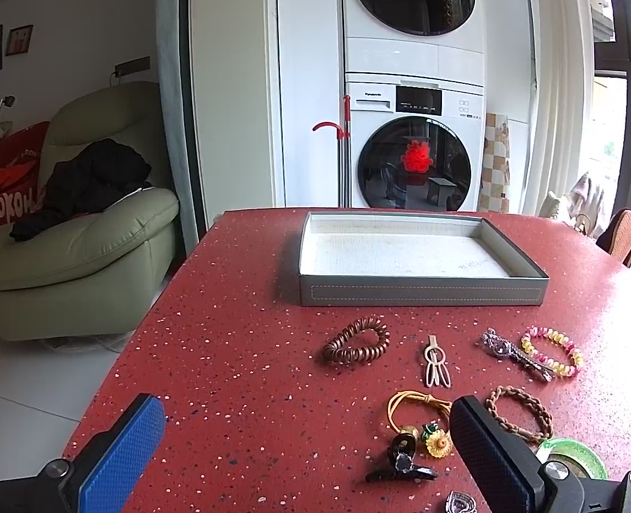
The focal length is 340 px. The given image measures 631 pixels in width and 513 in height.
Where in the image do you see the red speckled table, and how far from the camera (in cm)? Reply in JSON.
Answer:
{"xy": [246, 352], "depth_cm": 29.2}

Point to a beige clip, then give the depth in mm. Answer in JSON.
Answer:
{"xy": [437, 361], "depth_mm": 271}

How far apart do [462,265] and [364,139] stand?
1031 millimetres

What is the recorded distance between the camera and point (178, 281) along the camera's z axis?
41.6 cm

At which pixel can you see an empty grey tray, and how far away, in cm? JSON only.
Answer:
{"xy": [411, 293], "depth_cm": 34.1}

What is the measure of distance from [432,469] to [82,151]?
5.119ft

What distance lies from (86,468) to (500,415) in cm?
26.0

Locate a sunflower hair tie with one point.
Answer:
(433, 431)

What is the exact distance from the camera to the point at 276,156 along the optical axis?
1208mm

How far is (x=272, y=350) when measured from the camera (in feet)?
0.954

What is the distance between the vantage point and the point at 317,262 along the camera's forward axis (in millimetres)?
445

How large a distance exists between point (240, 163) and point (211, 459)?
1.055 meters

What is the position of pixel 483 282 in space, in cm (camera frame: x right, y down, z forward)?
(17.8, 2.3, 33.1)

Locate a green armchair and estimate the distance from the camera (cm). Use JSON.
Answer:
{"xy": [80, 257], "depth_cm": 85.9}

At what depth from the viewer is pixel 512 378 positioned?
0.799ft

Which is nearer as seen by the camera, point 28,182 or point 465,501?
point 465,501

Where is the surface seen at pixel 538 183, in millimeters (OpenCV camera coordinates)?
(947, -341, 1210)

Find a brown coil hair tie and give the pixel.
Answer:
[356,340]

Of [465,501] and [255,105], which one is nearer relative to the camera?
[465,501]

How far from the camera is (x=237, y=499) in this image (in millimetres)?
162

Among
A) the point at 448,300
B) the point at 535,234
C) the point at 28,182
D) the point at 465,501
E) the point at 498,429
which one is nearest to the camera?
the point at 498,429

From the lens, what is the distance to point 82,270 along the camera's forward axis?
34.53 inches

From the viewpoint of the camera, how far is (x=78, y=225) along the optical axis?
2.988 feet
